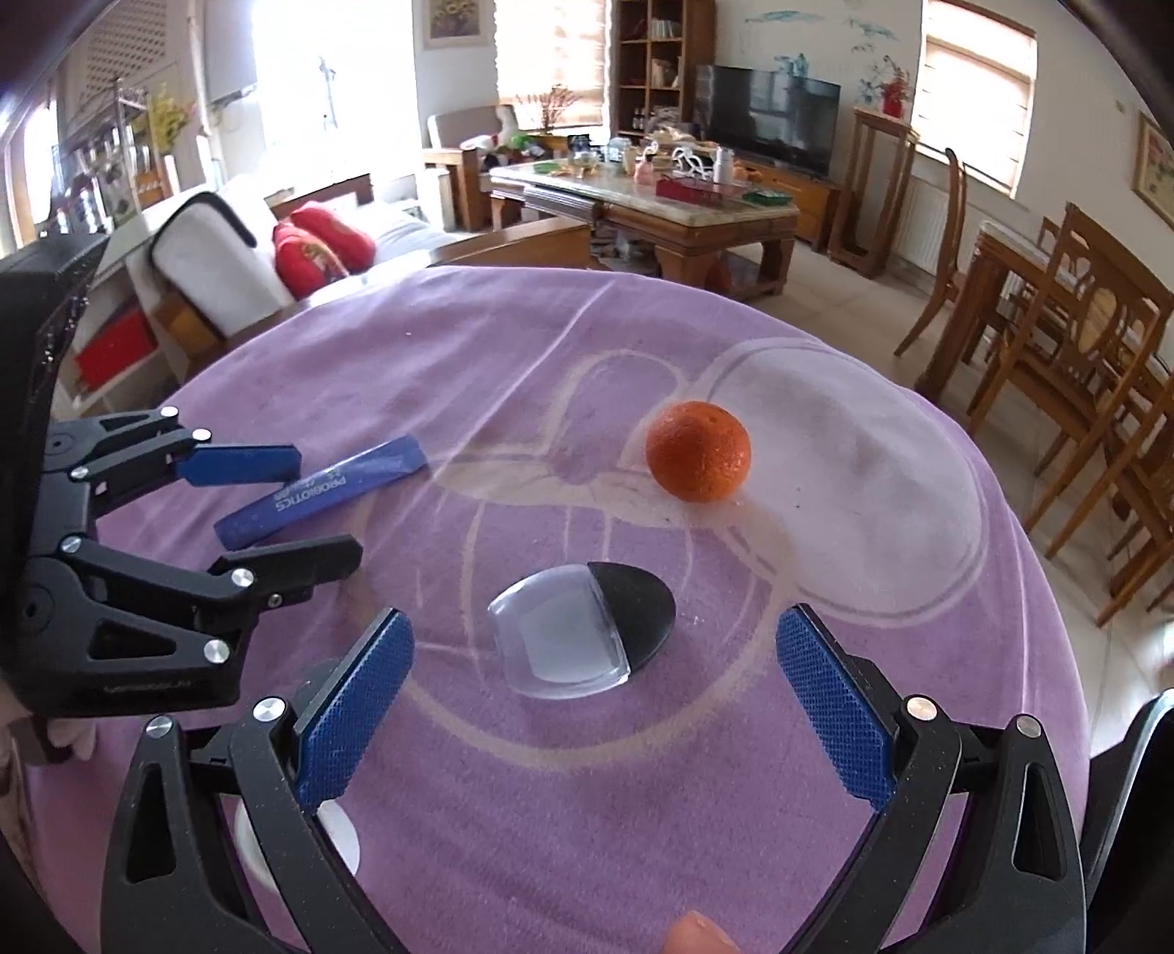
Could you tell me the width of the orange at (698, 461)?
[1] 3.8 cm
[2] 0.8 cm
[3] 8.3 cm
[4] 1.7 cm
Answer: [1] 3.8 cm
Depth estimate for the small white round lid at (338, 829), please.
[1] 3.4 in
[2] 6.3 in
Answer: [1] 3.4 in
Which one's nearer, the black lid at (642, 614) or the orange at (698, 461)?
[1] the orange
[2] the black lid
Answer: [2] the black lid
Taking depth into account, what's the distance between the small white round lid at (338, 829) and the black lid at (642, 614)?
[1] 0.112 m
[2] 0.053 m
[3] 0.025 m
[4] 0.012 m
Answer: [1] 0.112 m
